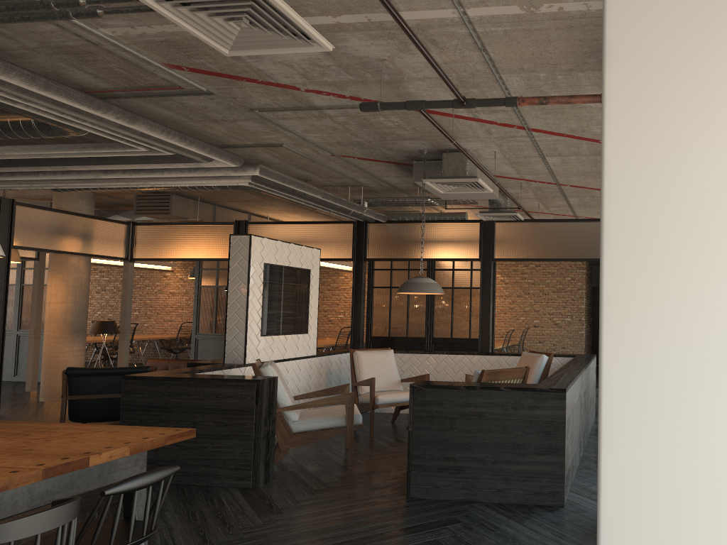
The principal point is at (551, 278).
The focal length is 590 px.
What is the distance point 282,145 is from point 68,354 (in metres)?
5.46

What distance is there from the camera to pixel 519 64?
4.13 metres

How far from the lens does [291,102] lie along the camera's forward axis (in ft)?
16.2

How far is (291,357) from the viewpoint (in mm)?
6605

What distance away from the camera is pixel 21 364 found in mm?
10803

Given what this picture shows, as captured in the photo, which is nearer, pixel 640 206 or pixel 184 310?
pixel 640 206

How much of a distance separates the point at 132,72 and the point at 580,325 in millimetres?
9923

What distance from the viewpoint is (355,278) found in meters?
8.92

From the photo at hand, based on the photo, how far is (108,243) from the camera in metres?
9.09

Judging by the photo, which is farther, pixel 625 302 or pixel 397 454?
pixel 397 454

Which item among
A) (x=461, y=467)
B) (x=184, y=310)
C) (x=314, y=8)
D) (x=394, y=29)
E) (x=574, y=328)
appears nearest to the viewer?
(x=314, y=8)

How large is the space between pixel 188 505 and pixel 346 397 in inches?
56.5

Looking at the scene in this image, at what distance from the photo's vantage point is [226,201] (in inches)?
376

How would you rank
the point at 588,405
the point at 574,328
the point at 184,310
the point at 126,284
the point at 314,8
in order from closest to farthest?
1. the point at 314,8
2. the point at 588,405
3. the point at 126,284
4. the point at 574,328
5. the point at 184,310

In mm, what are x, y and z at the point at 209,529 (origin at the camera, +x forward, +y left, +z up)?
(3644, 2103, -1551)

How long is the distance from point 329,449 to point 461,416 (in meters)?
2.23

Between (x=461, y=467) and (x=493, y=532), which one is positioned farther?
(x=461, y=467)

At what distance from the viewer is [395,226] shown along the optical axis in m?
8.89

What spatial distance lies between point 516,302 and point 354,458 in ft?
26.5

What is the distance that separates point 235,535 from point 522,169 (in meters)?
4.87

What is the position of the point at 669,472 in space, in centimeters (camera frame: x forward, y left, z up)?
(81, -16, -27)

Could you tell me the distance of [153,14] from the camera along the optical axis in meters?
3.50

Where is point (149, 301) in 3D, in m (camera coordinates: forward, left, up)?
(14.66, 9.96, -0.57)
